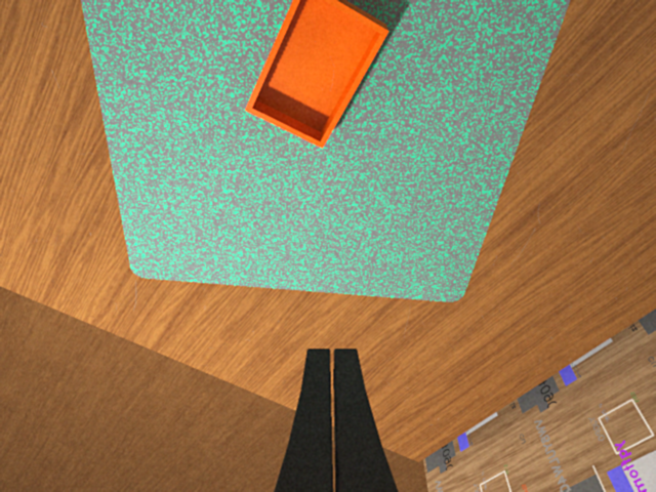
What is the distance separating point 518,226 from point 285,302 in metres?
0.270

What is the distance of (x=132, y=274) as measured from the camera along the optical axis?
53.9cm

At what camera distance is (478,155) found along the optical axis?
17.71 inches

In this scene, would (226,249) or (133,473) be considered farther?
(133,473)

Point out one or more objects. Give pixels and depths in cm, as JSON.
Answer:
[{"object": "tray", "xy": [316, 67], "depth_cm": 40.0}]

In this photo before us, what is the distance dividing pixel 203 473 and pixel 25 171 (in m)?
2.089

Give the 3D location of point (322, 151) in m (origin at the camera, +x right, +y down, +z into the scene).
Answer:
(-0.005, -0.089, 0.448)

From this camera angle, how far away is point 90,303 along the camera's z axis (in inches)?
22.29

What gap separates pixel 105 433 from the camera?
2021 millimetres

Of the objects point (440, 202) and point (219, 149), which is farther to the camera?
point (440, 202)

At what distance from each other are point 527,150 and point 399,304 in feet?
0.729

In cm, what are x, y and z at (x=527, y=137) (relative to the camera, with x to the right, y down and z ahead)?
(18.3, -9.9, 44.0)

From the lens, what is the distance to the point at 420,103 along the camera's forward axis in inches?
16.56

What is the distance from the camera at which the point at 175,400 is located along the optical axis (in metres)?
1.884

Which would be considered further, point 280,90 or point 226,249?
point 226,249

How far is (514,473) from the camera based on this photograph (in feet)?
2.114

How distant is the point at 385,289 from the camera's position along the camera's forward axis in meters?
0.550

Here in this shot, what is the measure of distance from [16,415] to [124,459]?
1.587 feet
